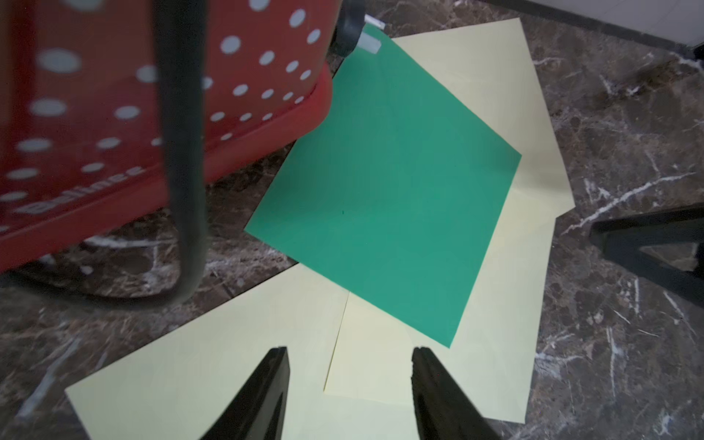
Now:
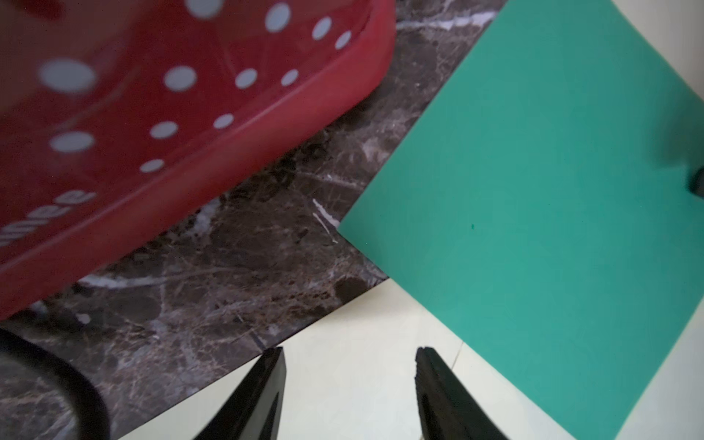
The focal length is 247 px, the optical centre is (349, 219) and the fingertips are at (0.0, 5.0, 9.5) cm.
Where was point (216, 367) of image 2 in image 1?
[194, 309]
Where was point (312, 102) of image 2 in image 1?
[277, 130]
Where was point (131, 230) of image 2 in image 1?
[150, 200]
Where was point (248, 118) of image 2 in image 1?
[239, 136]
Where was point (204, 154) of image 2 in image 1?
[209, 155]
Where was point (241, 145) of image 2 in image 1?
[231, 152]
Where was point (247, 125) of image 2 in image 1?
[237, 140]
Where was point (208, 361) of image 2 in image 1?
[188, 305]
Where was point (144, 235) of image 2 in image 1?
[154, 205]
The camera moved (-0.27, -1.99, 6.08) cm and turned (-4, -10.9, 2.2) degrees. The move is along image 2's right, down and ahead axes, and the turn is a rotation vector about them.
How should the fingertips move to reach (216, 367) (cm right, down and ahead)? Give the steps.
In image 1: (194, 309)
Lens distortion: small
Corrected for the turn = (194, 309) rotated by (4, 10.9, -2.2) degrees = (258, 287)
Disparity in y = 287 - 367 = -80 px
Pixels from centre = 287 - 219 = 68 px
Depth = (focal length * move down - pixels from centre * move ahead) / disparity = (247 * (-1.99) - 68 * 6.08) / (-80) = (-491.53 - 413.44) / (-80) = -904.97 / (-80) = 11.3 cm
Right of the camera ≈ -6.1 cm
Down from the camera ≈ 6.4 cm
Offset = (right, down, depth) - fingertips = (-6.1, 6.4, 11.3) - (0.0, 5.0, 9.5) = (-6.1, 1.4, 1.8) cm
Between the fingers? no
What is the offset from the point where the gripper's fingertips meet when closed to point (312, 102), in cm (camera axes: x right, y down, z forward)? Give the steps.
In image 1: (277, 130)
Lens distortion: small
Corrected for the turn = (277, 130) rotated by (4, 10.9, -2.2) degrees = (321, 116)
Disparity in y = 116 - 102 = 14 px
Pixels from centre = 116 - 219 = -103 px
Depth = (focal length * move down - pixels from centre * move ahead) / disparity = (247 * (-1.99) - (-103) * 6.08) / 14 = (-491.53 - (-626.24)) / 14 = 134.71 / 14 = 9.6 cm
Right of the camera ≈ -1.4 cm
Down from the camera ≈ -4.3 cm
Offset = (right, down, depth) - fingertips = (-1.4, -4.3, 9.6) - (0.0, 5.0, 9.5) = (-1.4, -9.3, 0.1) cm
Between the fingers? no
